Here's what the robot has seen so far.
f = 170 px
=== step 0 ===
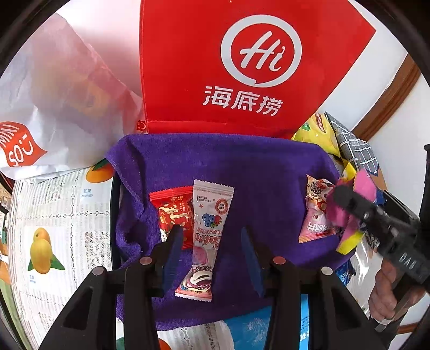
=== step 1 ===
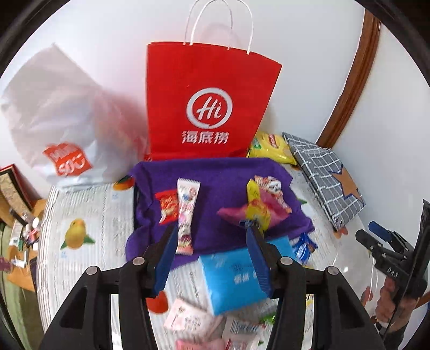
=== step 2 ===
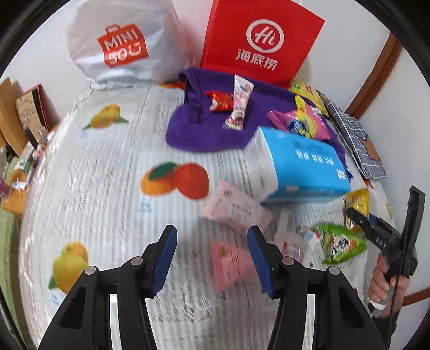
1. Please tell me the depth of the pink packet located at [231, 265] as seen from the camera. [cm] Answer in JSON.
{"answer_cm": 13.5}
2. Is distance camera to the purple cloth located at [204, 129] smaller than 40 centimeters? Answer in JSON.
{"answer": true}
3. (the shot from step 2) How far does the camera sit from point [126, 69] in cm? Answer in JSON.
{"answer_cm": 23.4}
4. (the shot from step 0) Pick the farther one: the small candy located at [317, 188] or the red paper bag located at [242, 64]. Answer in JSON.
{"answer": "small candy"}
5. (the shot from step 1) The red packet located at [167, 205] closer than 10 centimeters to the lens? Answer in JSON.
{"answer": false}
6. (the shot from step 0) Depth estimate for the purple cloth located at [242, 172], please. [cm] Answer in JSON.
{"answer_cm": 22.9}
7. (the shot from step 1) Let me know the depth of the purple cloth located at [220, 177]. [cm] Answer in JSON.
{"answer_cm": 38.1}
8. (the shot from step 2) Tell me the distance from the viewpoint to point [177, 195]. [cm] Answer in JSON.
{"answer_cm": 18.9}
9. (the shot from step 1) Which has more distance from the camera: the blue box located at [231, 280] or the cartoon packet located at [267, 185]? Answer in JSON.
{"answer": "cartoon packet"}
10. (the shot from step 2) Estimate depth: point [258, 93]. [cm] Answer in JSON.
{"answer_cm": 34.2}
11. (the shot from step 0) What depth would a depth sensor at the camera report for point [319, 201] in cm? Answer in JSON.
{"answer_cm": 18.8}
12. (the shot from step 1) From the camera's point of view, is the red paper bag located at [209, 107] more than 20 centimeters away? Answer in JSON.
{"answer": true}
